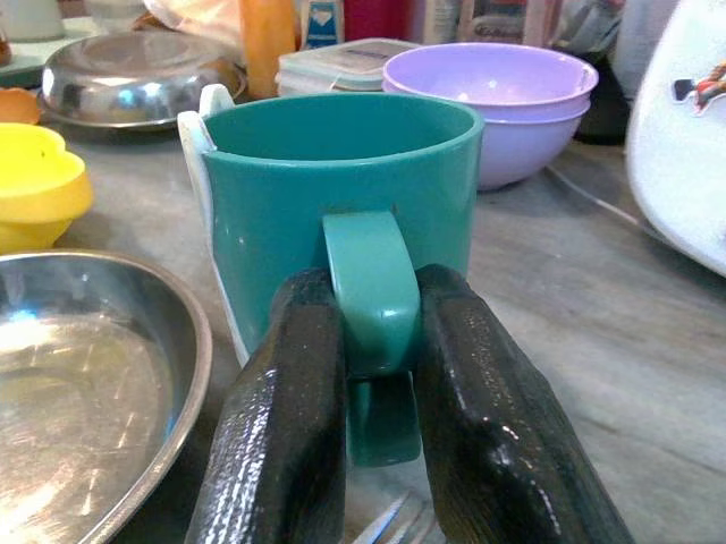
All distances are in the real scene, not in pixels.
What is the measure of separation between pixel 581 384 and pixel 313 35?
0.50 meters

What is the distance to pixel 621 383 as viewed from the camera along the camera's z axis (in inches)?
7.31

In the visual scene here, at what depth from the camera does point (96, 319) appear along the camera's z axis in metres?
0.19

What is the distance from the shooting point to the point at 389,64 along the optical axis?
12.48 inches

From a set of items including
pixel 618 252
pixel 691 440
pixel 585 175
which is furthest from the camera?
pixel 585 175

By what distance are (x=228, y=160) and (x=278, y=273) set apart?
0.093 ft

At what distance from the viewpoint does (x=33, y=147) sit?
9.44 inches

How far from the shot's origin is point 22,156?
0.23 meters

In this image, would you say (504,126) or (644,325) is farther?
(504,126)

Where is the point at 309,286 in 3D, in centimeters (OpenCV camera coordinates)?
(-1.0, 0.4, 8.3)

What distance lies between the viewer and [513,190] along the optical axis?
1.045ft

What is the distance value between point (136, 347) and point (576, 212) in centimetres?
26.5

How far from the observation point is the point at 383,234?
0.294ft

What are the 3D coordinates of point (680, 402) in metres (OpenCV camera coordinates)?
(0.123, 0.054, 0.178)

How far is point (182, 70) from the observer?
37.8 cm

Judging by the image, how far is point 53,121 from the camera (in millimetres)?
408

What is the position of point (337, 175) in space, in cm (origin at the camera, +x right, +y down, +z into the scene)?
(-0.6, -1.8, 9.4)

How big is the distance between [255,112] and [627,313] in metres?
0.19

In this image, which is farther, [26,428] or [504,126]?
[504,126]

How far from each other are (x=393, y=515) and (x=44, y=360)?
0.480 ft

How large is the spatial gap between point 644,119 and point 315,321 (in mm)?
244

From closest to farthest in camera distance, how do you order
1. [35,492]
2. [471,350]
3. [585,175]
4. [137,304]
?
[471,350] → [35,492] → [137,304] → [585,175]

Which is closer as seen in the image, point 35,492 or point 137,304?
point 35,492
